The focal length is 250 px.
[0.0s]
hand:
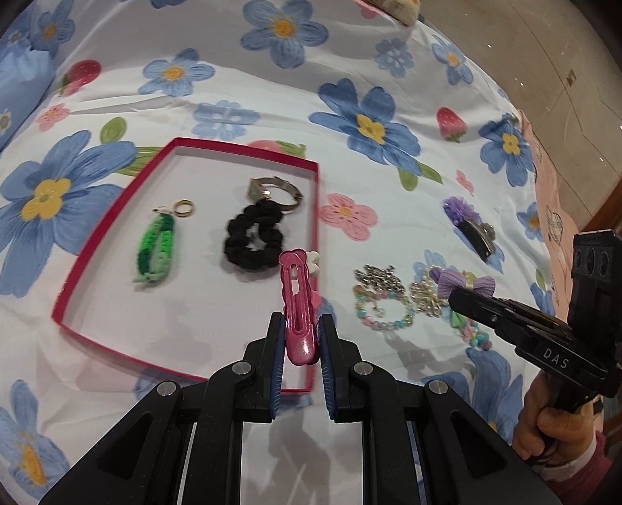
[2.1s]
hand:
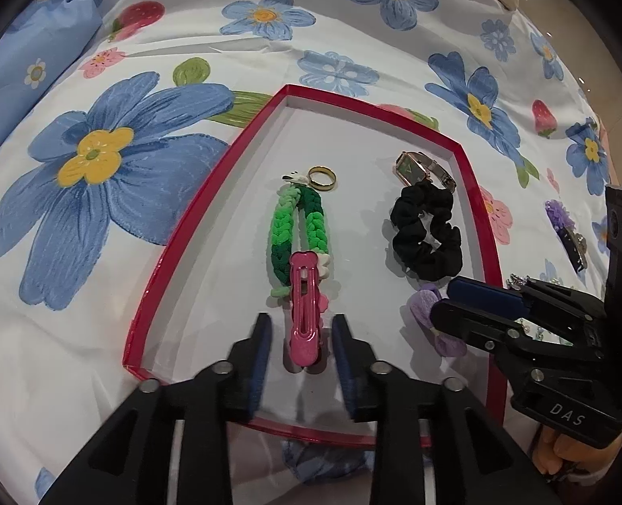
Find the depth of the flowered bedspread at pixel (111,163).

approximately 147 mm

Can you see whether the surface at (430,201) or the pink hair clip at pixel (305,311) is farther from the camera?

the surface at (430,201)

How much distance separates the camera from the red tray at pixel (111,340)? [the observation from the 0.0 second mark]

approximately 139 mm

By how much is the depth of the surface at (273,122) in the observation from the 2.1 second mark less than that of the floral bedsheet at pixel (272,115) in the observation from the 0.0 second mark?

175 mm

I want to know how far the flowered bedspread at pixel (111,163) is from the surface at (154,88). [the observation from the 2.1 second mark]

approximately 119 mm

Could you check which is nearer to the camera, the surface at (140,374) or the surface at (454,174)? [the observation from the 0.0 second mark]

the surface at (140,374)

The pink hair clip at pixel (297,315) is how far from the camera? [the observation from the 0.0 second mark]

approximately 117 mm

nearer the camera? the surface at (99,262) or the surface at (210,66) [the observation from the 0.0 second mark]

the surface at (99,262)

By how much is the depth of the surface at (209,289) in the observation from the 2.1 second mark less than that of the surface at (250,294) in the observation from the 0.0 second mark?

80 mm

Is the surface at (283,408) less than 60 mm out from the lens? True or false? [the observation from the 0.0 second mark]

false

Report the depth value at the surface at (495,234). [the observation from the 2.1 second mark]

approximately 210 mm

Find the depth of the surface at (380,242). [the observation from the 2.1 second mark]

approximately 171 mm

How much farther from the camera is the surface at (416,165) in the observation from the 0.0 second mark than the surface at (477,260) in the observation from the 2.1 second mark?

317 mm

